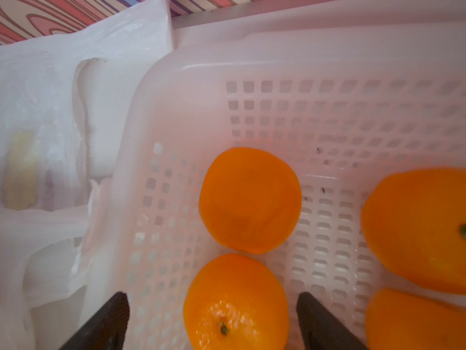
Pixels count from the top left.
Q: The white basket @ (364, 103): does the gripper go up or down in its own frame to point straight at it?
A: up
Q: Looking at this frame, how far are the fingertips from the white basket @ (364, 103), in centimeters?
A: around 12.9 cm
